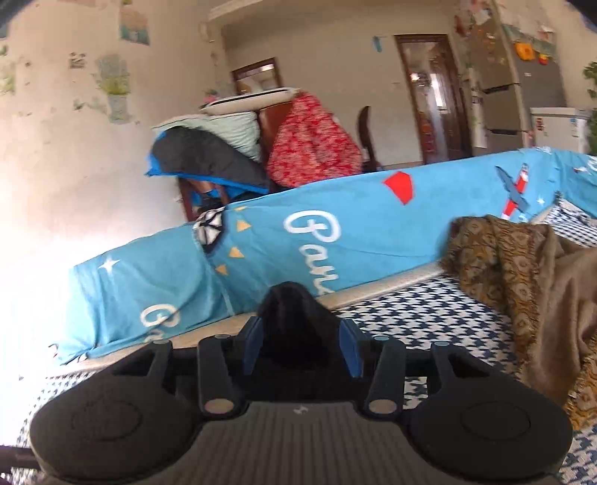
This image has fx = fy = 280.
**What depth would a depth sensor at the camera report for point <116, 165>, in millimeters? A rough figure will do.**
1057mm

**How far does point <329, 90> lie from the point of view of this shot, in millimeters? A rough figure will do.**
3135mm

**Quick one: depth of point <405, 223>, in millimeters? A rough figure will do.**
443mm

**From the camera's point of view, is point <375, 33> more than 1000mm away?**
yes

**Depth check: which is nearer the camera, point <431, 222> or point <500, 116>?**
point <431, 222>

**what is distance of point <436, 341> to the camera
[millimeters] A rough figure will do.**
299mm

